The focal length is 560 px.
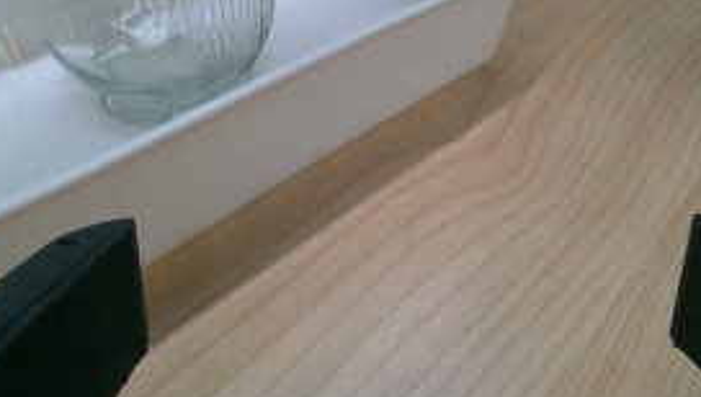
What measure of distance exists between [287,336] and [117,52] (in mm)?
95

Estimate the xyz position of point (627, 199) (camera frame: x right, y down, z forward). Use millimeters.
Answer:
(93, 0, 188)

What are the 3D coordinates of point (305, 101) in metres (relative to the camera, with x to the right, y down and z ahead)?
(-0.012, -0.026, 0.152)

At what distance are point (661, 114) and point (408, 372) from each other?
15.6 centimetres

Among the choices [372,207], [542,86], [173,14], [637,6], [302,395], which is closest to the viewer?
[302,395]

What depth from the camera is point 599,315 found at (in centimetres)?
15.5

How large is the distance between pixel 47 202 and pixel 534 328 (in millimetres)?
123

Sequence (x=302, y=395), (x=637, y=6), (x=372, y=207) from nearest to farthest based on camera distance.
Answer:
(x=302, y=395), (x=372, y=207), (x=637, y=6)

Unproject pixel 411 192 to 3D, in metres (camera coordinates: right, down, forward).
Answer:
(0.020, -0.002, 0.185)

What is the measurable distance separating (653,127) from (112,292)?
208 mm

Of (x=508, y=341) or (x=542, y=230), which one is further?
(x=542, y=230)

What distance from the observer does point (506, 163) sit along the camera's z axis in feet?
0.646

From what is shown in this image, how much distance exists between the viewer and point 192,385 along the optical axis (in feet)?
0.445

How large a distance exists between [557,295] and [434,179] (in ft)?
0.180

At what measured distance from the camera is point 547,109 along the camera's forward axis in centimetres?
22.0

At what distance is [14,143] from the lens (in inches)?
7.42

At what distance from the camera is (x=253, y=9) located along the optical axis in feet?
0.577

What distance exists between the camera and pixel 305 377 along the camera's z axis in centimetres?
13.9

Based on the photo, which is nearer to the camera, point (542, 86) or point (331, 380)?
point (331, 380)

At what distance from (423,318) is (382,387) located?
23 millimetres

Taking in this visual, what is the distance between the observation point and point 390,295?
15.7cm

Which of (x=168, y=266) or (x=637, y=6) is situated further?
(x=637, y=6)

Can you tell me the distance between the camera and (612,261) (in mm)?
169
